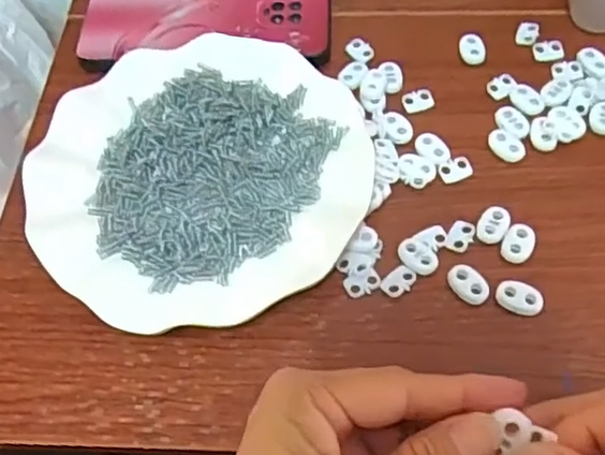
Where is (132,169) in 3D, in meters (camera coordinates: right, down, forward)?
(-0.096, -0.033, 0.361)

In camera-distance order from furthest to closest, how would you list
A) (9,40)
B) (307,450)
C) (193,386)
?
1. (9,40)
2. (193,386)
3. (307,450)

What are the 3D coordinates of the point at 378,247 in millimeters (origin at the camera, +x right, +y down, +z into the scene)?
(40, 11, 341)

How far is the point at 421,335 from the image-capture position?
1.064 ft

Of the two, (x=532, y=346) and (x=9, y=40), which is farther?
(x=9, y=40)

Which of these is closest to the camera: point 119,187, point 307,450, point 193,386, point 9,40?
point 307,450

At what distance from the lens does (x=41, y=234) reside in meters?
0.334

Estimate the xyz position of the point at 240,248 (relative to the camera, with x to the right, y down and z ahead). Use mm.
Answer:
(-33, 11, 337)

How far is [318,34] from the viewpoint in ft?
1.363

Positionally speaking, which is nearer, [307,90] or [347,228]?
[347,228]

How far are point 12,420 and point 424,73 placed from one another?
12.01 inches

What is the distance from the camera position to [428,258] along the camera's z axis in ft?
1.094

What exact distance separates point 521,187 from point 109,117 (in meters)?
0.242

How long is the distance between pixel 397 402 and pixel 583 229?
17.7 centimetres

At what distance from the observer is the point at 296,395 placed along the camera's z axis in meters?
0.216

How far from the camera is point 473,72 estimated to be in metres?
0.403

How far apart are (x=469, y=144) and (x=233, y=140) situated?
0.452 feet

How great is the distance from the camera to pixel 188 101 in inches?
14.99

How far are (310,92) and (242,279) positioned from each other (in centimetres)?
12.5

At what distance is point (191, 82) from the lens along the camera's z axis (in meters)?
0.387

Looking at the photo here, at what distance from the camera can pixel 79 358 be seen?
0.324m

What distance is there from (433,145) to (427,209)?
0.140 ft

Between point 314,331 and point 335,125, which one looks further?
point 335,125
